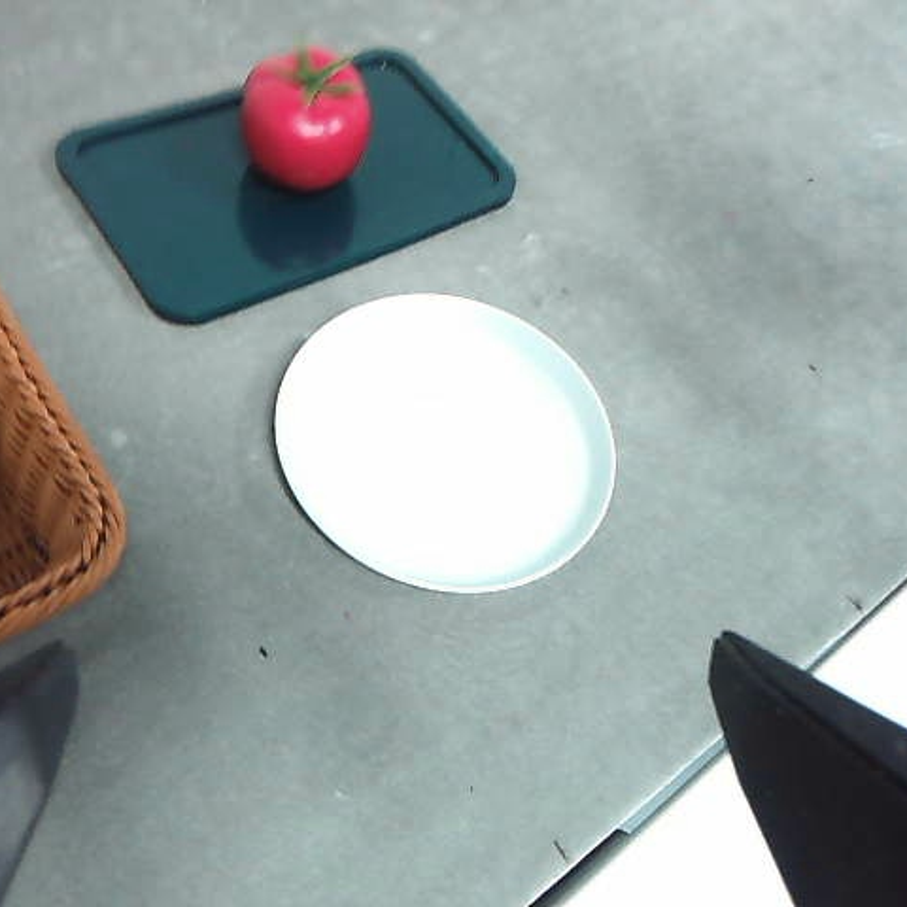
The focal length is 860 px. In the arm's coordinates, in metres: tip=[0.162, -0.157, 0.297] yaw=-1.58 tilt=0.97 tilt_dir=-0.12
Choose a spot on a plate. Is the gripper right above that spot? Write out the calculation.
Plate: at (446, 441)
Spot straight below the gripper: below the image
Gap right in the image ≈ 0.067 m
Gap up in the image ≈ 0.230 m
Image right, in the arm's axes = (cos(yaw), sin(yaw)) = (cos(-1.58), sin(-1.58)) = (-0.009, -1.000)
Image up, in the arm's axes = (-sin(yaw), cos(yaw)) = (1.000, -0.009)
Move = gap right * image right + gap up * image up = 0.067 * (-0.009, -1.000) + 0.230 * (1.000, -0.009) = (0.229, -0.069) m
New position = tip + move = (0.162, -0.157) + (0.229, -0.069) = (0.391, -0.226) m
Length of the move = sqrt(0.229^2 + (-0.069)^2) = 0.239 m
Lined up (within 0.02 m)? 0.239 >= 0.02, so no
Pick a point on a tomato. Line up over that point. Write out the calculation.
Tomato: at (307, 116)
Spot straight below the gripper: below the image
Gap right in the image ≈ -0.024 m
Gap up in the image ≈ 0.399 m
Image right, in the arm's axes = (cos(yaw), sin(yaw)) = (cos(-1.58), sin(-1.58)) = (-0.009, -1.000)
Image up, in the arm's axes = (-sin(yaw), cos(yaw)) = (1.000, -0.009)
Move = gap right * image right + gap up * image up = -0.024 * (-0.009, -1.000) + 0.399 * (1.000, -0.009) = (0.399, 0.020) m
New position = tip + move = (0.162, -0.157) + (0.399, 0.020) = (0.561, -0.137) m
Length of the move = sqrt(0.399^2 + 0.020^2) = 0.400 m
Lined up before the move (within 0.02 m)? 0.400 >= 0.02, so no
